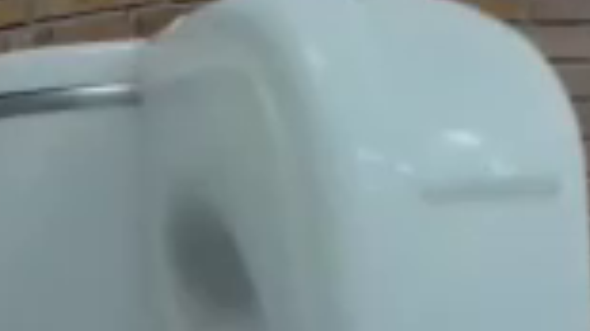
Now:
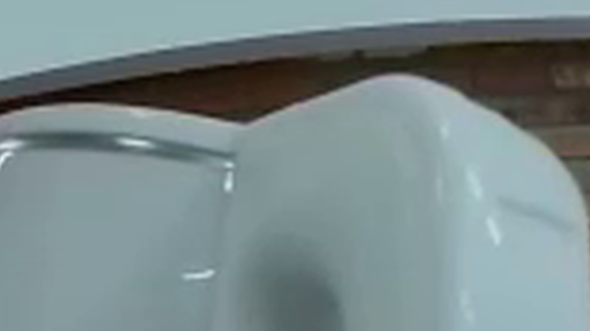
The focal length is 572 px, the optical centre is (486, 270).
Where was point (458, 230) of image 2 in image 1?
moved
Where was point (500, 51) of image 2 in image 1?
out of view
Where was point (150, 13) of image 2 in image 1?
out of view
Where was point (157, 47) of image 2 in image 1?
out of view
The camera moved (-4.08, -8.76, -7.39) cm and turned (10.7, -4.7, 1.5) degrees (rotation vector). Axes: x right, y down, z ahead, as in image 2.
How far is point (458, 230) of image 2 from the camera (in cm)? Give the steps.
Same point in image 1: it moved, so can't triangulate
Depth ≈ 7.9 cm
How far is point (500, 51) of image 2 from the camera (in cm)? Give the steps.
Same point in image 1: out of view, so can't triangulate
Depth ≈ 93.0 cm
